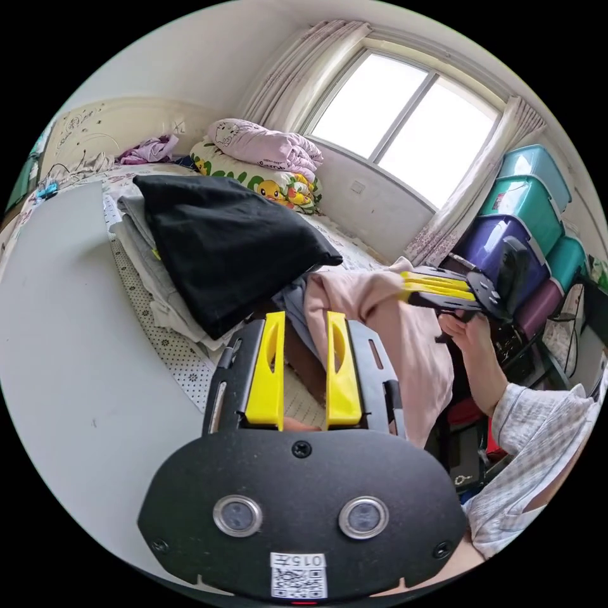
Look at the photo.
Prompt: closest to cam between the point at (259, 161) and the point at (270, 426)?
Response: the point at (270, 426)

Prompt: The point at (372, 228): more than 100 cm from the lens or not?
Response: yes

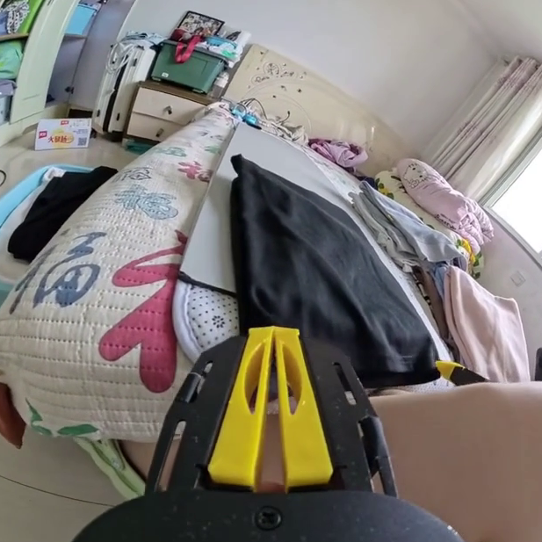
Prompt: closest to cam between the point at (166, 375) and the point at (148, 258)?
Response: the point at (166, 375)

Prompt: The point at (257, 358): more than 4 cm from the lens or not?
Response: yes

